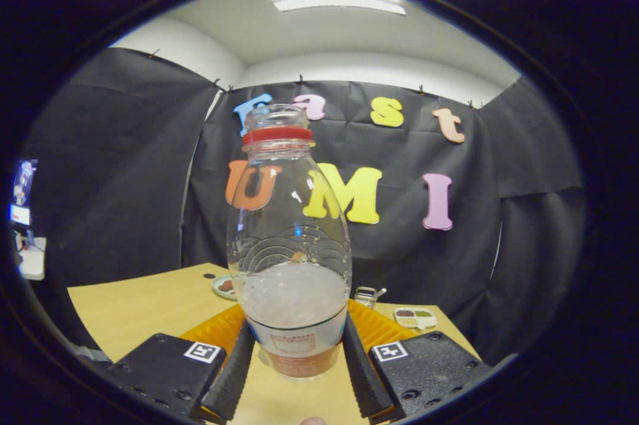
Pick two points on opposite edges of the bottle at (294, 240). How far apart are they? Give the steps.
Actual size: about 5.9 cm
Edge pixels: (227, 243), (348, 238)
Size in the image = sqrt((348 - 227)^2 + (243 - 238)^2) = 121 px
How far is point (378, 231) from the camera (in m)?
0.779
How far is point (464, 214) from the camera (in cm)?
66.6
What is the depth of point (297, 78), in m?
1.086
